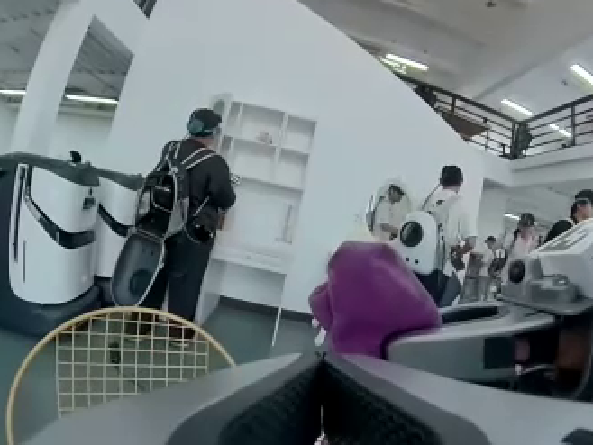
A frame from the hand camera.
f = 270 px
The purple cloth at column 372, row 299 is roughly 6.8 cm across.
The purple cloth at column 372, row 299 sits 15.8 cm from the camera.
